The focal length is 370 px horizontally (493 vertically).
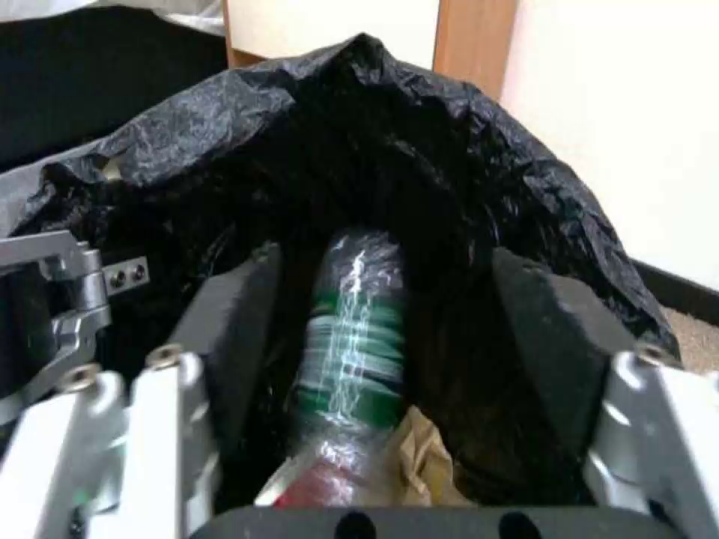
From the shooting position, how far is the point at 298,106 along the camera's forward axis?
0.197 metres

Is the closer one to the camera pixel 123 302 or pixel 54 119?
pixel 123 302

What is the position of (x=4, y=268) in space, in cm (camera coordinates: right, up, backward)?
(-11.3, 0.1, -11.5)

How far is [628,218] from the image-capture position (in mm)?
670

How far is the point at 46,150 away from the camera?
522 millimetres

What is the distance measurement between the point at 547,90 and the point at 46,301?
760mm

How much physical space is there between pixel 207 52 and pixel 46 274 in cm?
65.4

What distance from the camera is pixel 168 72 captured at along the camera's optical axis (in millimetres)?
633

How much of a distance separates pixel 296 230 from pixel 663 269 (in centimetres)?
74.3

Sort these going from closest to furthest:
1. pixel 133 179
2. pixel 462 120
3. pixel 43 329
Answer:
pixel 43 329
pixel 133 179
pixel 462 120

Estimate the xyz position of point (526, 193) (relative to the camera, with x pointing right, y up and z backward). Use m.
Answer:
(0.084, 0.029, -0.182)

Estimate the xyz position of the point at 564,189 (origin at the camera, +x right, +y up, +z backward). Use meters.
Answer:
(0.097, 0.029, -0.171)

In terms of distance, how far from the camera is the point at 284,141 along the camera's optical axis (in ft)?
0.660

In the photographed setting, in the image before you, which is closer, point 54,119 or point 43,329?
point 43,329

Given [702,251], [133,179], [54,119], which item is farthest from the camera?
[702,251]

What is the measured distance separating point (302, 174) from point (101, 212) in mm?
101

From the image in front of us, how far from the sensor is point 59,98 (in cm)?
51.5

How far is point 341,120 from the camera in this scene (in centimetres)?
20.7

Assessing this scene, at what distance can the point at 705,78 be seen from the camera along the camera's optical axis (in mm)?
554

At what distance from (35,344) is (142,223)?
64 millimetres

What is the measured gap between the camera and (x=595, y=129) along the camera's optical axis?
65.2 cm

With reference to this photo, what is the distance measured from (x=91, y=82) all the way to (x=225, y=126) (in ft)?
1.691

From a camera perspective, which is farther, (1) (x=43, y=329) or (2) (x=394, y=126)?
(2) (x=394, y=126)
